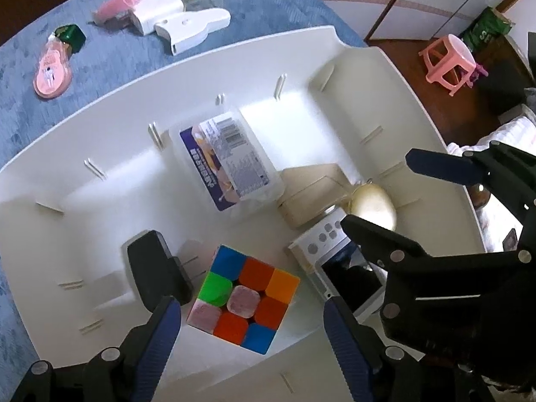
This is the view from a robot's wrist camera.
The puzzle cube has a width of 5.2 cm.
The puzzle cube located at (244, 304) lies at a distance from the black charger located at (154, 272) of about 7.1 cm.
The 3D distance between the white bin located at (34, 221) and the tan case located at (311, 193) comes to 21.9 cm.
